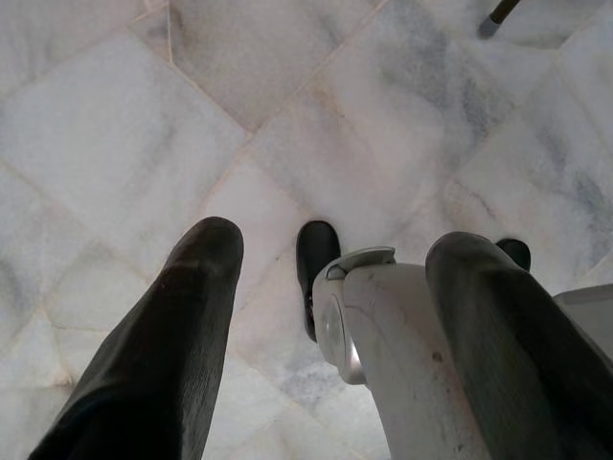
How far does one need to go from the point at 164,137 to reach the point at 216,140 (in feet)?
0.276

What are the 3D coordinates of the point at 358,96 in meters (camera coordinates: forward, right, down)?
(0.625, 0.082, -0.213)

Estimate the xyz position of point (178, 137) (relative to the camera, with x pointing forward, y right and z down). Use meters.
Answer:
(0.622, -0.206, -0.146)

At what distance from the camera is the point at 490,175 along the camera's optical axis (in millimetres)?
639

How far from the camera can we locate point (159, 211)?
0.628 m

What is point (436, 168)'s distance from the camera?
63.6 centimetres

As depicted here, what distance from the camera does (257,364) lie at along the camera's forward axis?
0.638 metres

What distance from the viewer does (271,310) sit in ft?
2.081

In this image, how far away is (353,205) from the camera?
634 mm

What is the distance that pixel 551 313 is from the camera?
66 millimetres

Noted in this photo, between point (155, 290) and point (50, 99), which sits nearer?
point (155, 290)

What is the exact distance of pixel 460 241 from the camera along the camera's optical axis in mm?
96

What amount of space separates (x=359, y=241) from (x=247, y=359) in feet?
0.873

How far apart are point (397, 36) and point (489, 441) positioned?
2.161 ft

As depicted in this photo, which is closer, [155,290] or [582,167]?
[155,290]

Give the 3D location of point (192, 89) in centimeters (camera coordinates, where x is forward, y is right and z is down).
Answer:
(61.8, -18.4, -22.1)

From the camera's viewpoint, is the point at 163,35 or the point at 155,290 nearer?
the point at 155,290

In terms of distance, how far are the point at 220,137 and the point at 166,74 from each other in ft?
0.431

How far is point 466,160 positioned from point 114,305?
624 millimetres

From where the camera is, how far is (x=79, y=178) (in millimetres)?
625
